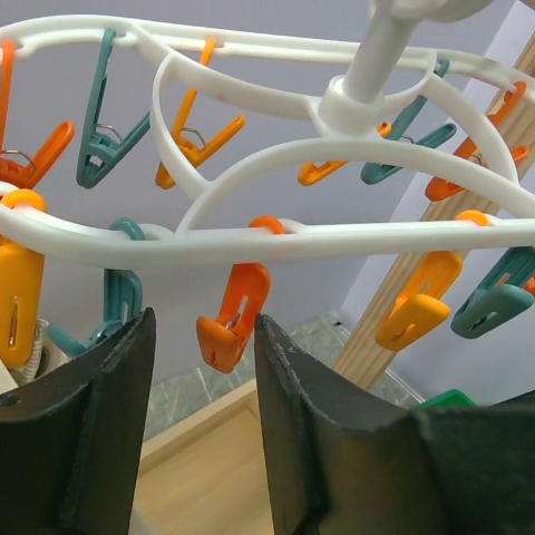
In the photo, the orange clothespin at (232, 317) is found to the right of the gripper.
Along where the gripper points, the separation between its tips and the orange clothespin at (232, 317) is 0.5 inches.
